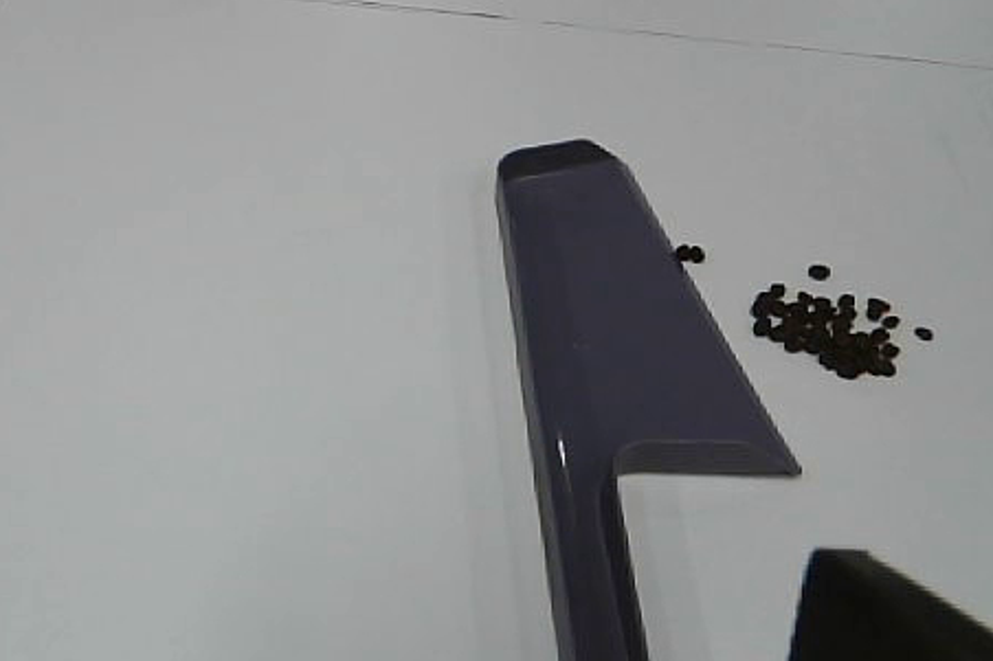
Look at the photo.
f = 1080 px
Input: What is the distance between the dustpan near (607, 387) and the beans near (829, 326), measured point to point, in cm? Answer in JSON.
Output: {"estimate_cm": 11.6}
